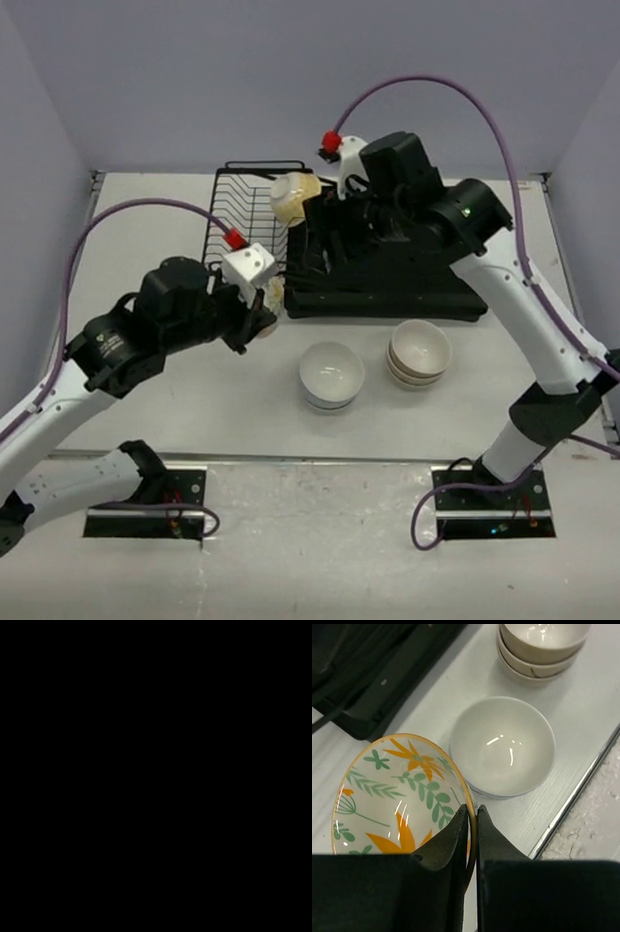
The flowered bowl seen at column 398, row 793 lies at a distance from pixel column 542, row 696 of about 29.8 centimetres.
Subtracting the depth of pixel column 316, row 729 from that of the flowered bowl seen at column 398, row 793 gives -7.9 centimetres.
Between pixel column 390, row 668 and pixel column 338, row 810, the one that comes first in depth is pixel column 338, row 810.
